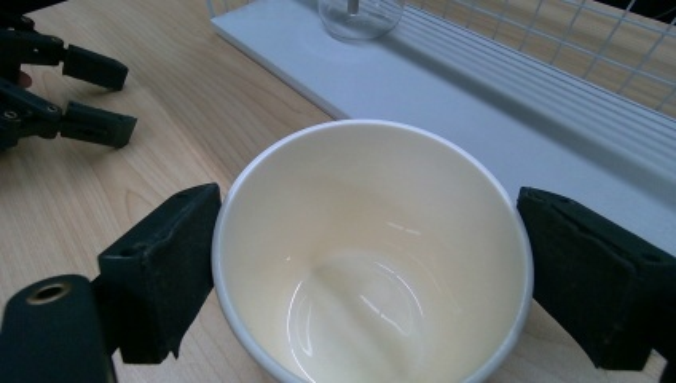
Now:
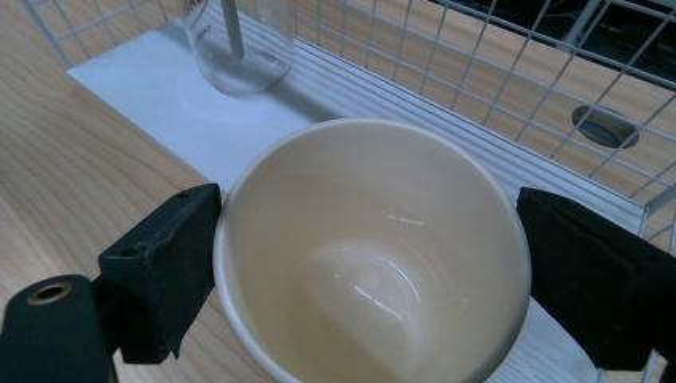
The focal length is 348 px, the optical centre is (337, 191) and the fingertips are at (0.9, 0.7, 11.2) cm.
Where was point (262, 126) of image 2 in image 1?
[366, 68]
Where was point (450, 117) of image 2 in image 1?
[550, 70]
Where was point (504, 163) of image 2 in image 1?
[600, 117]
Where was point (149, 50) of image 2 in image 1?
[276, 5]
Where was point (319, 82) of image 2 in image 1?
[423, 36]
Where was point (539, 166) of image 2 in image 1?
[644, 113]
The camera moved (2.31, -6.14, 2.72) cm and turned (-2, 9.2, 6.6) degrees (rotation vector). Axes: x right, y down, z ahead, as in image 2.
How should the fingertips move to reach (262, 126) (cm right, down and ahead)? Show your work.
In image 1: (366, 68)
Lens distortion: small
Corrected for the turn = (366, 68) rotated by (2, -9.2, -6.6) degrees = (295, 54)
Shift in y = 54 - 126 = -72 px
Pixels from centre = 54 - 191 = -137 px
Depth = (focal length · move down - pixels from centre · move ahead) / shift = (348 · (-6.14) - (-137) · 2.72) / (-72) = (-2136.72 - (-372.64)) / (-72) = -1764.08 / (-72) = 24.5 cm
Right of the camera = (x - centre x) · depth / focal length = (262 - 337) · 24.5 / 348 = -5.3 cm
Down from the camera = (y - centre y) · depth / focal length = (126 - 191) · 24.5 / 348 = -4.6 cm
From the fingertips = (right, down, depth) - fingertips = (-5.3, -4.6, 24.5) - (0.9, 0.7, 11.2) = (-6.2, -5.3, 13.3) cm
Would closing now pinch that exact spot? no
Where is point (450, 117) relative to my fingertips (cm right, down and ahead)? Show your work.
In image 1: (550, 70)
Lens distortion: small
Corrected for the turn = (550, 70) rotated by (2, -9.2, -6.6) degrees = (467, 47)
Shift in y = 47 - 117 = -70 px
Pixels from centre = 47 - 191 = -144 px
Depth = (focal length · move down - pixels from centre · move ahead) / shift = (348 · (-6.14) - (-144) · 2.72) / (-70) = (-2136.72 - (-391.68)) / (-70) = -1745.04 / (-70) = 24.9 cm
Right of the camera = (x - centre x) · depth / focal length = (450 - 337) · 24.9 / 348 = 8.1 cm
Down from the camera = (y - centre y) · depth / focal length = (117 - 191) · 24.9 / 348 = -5.3 cm
From the fingertips = (right, down, depth) - fingertips = (8.1, -5.3, 24.9) - (0.9, 0.7, 11.2) = (7.2, -6.0, 13.7) cm
Would closing now pinch that exact spot? no
